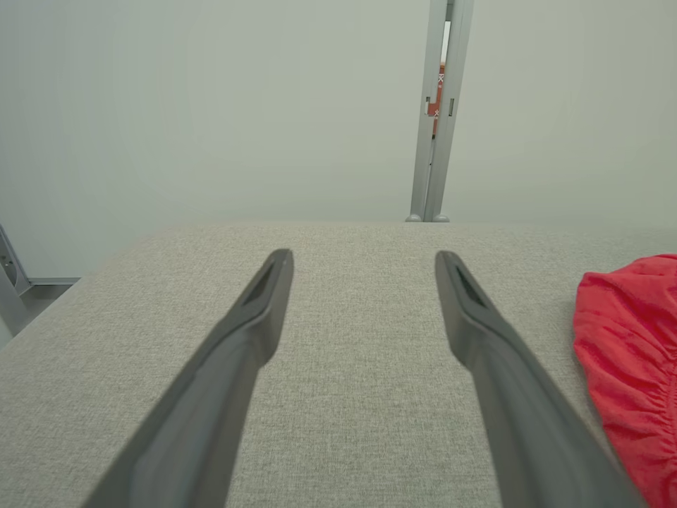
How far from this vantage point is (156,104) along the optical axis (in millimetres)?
686

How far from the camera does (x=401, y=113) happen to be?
0.695 metres

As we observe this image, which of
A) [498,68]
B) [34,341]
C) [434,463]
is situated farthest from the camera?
[498,68]

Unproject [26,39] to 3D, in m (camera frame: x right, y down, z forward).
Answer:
(-0.587, -0.404, 0.622)

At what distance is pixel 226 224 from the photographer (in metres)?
0.484

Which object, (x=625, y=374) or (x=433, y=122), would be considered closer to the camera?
(x=625, y=374)

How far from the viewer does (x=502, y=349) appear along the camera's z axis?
0.073 metres

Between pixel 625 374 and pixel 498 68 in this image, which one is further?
pixel 498 68

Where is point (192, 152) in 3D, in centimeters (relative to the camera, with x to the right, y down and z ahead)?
(-30.8, -21.6, 73.5)

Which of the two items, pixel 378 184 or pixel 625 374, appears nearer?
pixel 625 374

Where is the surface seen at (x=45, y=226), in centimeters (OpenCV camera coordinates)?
(-69.0, -6.6, 81.6)

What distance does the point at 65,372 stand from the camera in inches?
10.40

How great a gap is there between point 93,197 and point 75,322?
591mm

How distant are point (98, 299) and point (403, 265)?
309mm

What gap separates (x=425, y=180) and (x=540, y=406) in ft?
2.468

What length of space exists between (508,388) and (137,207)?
0.890 meters

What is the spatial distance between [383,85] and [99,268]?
1.882 feet

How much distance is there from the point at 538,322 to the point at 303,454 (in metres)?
0.218

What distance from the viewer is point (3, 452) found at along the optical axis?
21.1 centimetres

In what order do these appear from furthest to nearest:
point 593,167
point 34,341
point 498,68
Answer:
point 593,167 > point 498,68 > point 34,341

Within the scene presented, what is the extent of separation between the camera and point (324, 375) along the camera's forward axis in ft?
0.821

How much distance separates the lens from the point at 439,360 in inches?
10.15

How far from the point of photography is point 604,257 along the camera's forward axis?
0.385 m
